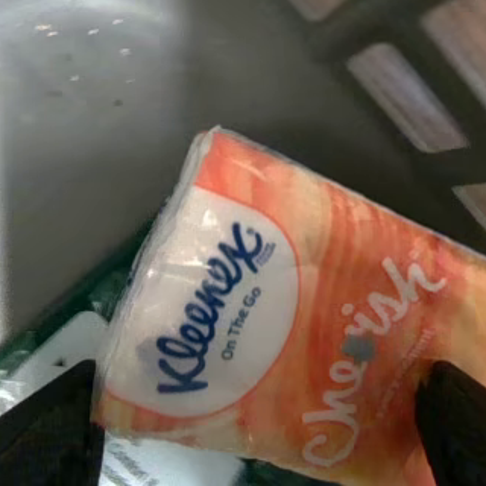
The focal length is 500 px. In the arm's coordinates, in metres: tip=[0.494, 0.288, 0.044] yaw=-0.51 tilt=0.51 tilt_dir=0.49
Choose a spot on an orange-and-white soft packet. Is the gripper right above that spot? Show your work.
Orange-and-white soft packet: at (302, 296)
Spot straight below the gripper: (256, 388)
Gap right in the picture ~ 0.005 m
Gap up in the picture ~ 0.020 m
Picture right, in the arm's axes = (cos(yaw), sin(yaw)) = (cos(-0.51), sin(-0.51)) = (0.873, -0.488)
Picture up, in the arm's axes = (-sin(yaw), cos(yaw)) = (0.488, 0.873)
Move = gap right * picture right + gap up * picture up = 0.005 * (0.873, -0.488) + 0.020 * (0.488, 0.873) = (0.014, 0.015) m
Goal = tip + move = (0.494, 0.288) + (0.014, 0.015) = (0.508, 0.303) m
Distance to move = sqrt(0.014**2 + 0.015**2) = 0.021 m
Lined up (within 0.02 m)? 0.021 >= 0.02, so no
